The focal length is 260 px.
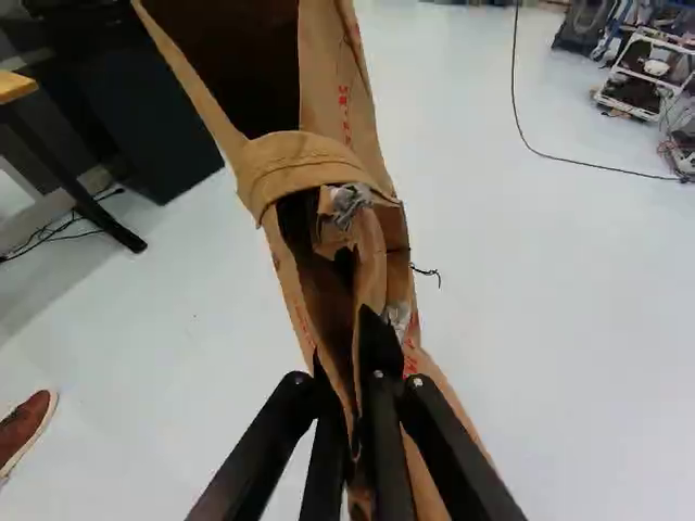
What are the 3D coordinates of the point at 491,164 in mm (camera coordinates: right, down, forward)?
(871, -697, 1695)

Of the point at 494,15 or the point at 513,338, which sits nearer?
the point at 513,338

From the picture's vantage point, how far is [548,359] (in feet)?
3.11

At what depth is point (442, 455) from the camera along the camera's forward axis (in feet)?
0.33

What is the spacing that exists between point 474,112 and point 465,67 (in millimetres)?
1124

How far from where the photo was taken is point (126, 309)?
3.408 ft

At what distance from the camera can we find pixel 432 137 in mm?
1892

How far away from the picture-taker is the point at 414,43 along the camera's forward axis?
3.29m

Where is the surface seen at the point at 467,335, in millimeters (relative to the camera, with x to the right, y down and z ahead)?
(420, 251, 1001)

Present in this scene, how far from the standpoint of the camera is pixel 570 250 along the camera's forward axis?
1.26 meters

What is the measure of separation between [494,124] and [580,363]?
1.86m

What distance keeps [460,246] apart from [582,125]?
6.153 feet

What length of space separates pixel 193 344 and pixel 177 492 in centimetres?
44.2

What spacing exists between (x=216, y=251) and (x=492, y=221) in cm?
139.7

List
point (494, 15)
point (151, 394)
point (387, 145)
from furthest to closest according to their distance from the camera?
1. point (494, 15)
2. point (387, 145)
3. point (151, 394)

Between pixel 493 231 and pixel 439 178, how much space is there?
49.1 centimetres

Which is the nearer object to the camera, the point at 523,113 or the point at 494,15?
the point at 523,113

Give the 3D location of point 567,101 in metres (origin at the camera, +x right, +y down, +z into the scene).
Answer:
(1.918, -1.556, 2.330)

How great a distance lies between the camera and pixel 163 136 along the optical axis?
122.0 cm

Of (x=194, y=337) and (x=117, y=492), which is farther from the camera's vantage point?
(x=194, y=337)

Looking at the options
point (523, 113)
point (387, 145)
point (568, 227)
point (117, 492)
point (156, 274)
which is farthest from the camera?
point (523, 113)

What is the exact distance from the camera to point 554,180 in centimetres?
160.6

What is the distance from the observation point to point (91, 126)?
3.530 ft
